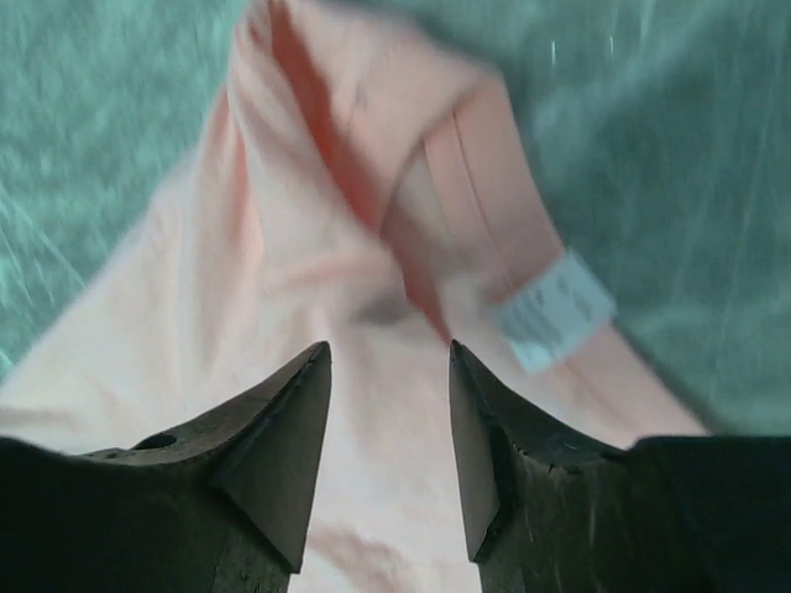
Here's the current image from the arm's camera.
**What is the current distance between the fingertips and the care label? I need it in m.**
around 0.055 metres

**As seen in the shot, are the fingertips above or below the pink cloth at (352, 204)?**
below

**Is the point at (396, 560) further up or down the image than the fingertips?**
down

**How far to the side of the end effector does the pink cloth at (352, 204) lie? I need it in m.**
0.012 metres left

